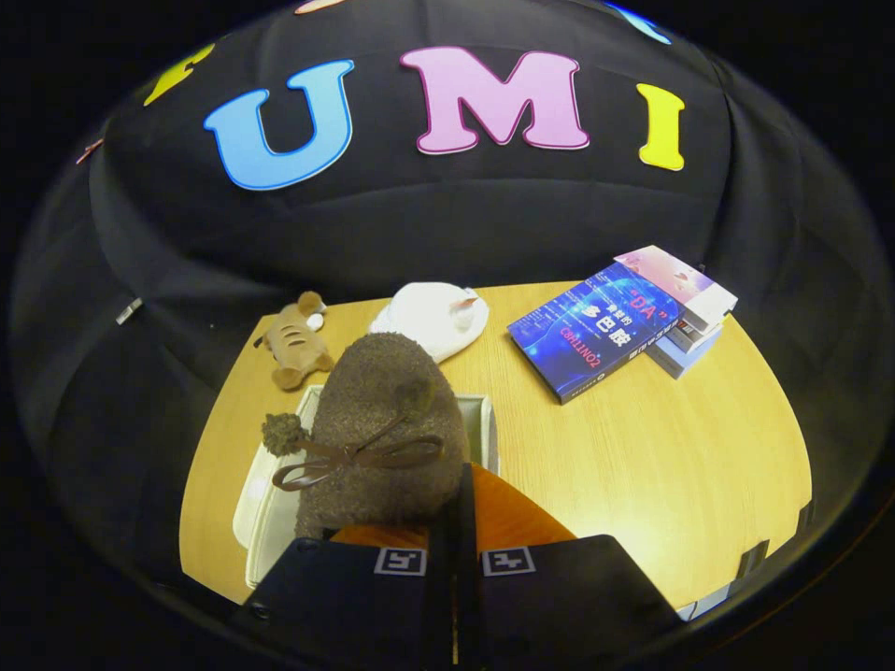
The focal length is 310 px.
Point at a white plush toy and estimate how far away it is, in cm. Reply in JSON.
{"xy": [434, 312], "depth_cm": 44.6}
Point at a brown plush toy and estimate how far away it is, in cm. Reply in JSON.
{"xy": [297, 347], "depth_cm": 51.2}
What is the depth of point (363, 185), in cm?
50.7
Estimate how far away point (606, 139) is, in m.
0.453
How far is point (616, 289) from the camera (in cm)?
47.9
